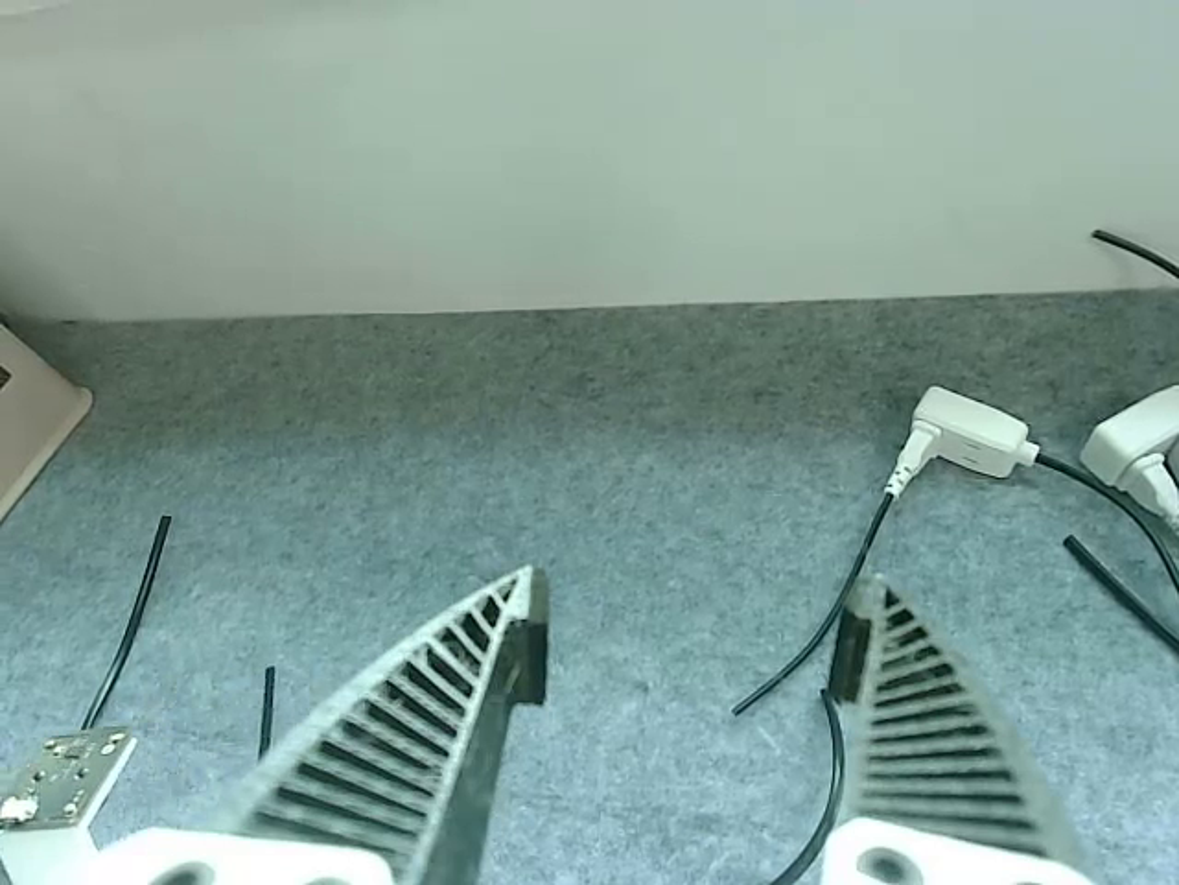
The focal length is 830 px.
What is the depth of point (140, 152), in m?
0.496
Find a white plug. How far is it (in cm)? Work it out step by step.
Location: (964, 432)
Opposite edges: (908, 438), (1008, 475)
Size in the image = sqrt((1008 - 908)^2 + (475 - 438)^2) = 107 px
Actual size ≈ 4.8 cm
Distance = focal length * actual size / size in the image = 830 * 4.8 / 107 = 37.2 cm
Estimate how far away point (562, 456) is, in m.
0.472
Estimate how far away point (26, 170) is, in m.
0.528
